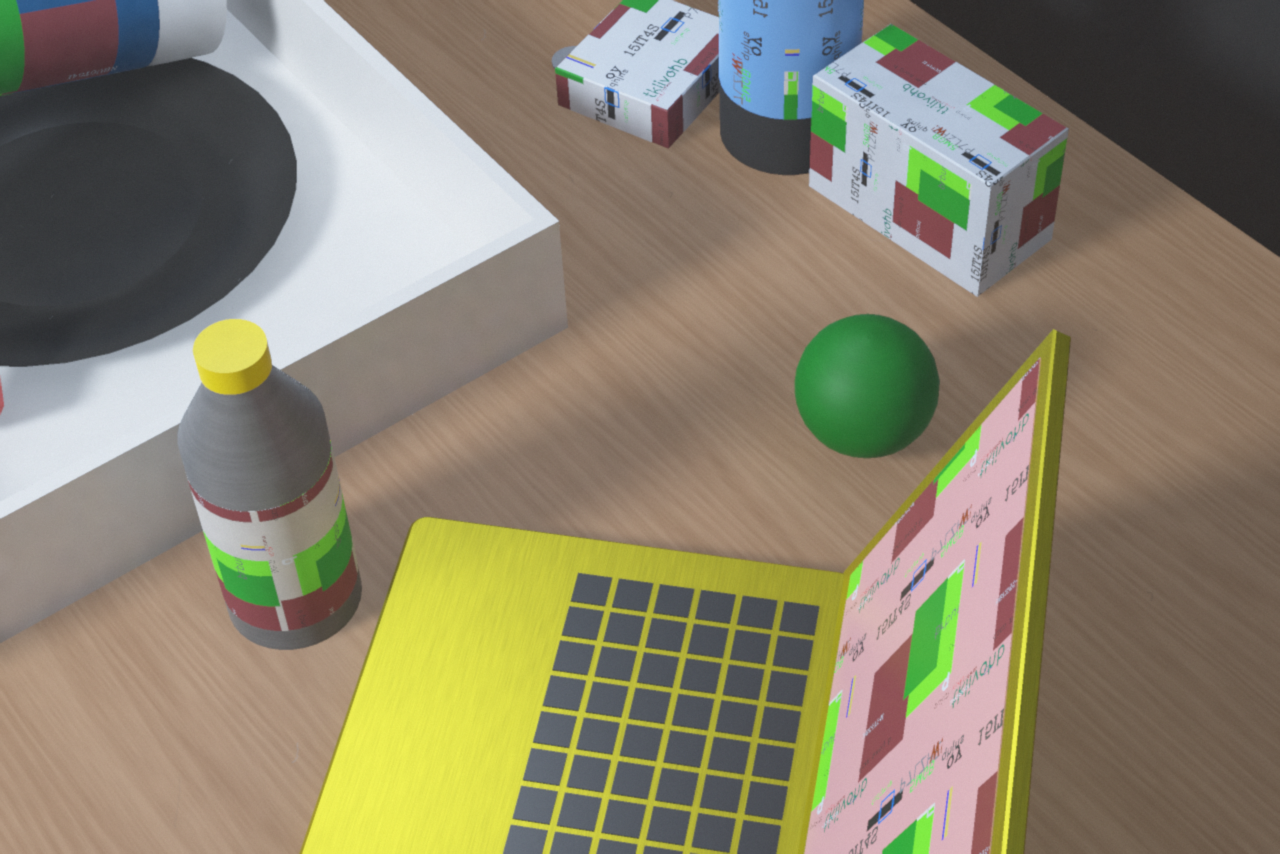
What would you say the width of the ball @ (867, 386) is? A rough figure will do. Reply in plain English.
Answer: Around 67mm, I'd say.
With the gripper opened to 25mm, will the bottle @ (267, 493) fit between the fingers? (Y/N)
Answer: N.
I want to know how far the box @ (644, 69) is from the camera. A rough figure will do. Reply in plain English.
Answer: About 1188mm from the camera.
